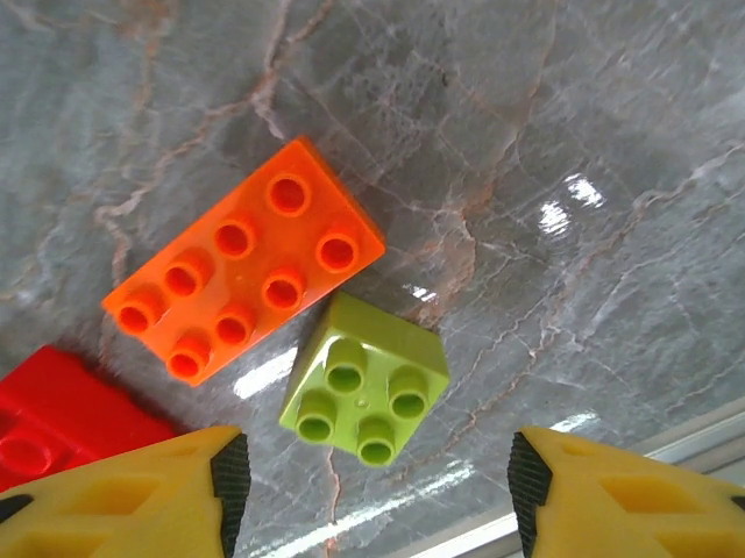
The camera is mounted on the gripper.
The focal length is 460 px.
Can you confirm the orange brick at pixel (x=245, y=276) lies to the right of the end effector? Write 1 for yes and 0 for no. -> 0
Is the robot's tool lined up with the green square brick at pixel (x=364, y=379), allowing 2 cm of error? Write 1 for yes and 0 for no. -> 1
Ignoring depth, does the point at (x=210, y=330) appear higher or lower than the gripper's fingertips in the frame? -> Higher
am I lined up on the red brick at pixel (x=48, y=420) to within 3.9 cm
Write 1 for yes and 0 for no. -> 0
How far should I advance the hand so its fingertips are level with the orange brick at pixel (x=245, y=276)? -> 2.5 cm
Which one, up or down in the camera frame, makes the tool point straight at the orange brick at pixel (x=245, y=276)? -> Up
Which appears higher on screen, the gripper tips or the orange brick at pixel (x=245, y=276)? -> The orange brick at pixel (x=245, y=276)
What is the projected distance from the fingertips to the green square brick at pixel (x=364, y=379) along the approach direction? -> 1.1 cm
